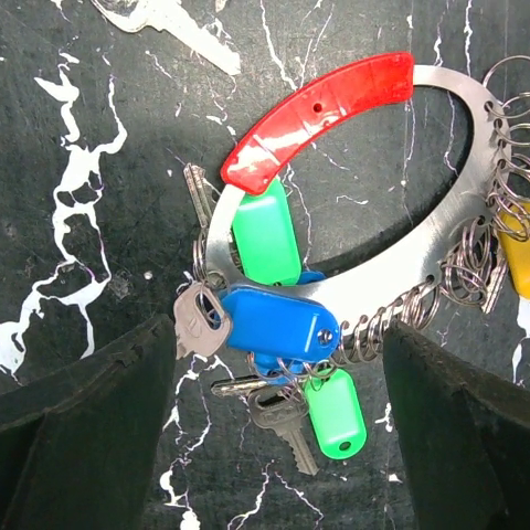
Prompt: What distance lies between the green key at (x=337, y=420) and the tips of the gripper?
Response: ~0.081 m

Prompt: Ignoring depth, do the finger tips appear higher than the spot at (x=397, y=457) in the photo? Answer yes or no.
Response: yes

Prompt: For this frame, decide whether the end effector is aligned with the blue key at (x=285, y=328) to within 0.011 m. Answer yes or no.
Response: no

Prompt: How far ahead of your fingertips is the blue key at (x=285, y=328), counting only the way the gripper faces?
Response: ~0.014 m

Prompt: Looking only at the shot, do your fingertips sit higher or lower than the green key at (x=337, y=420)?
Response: higher

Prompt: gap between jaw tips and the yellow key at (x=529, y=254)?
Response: ~0.125 m

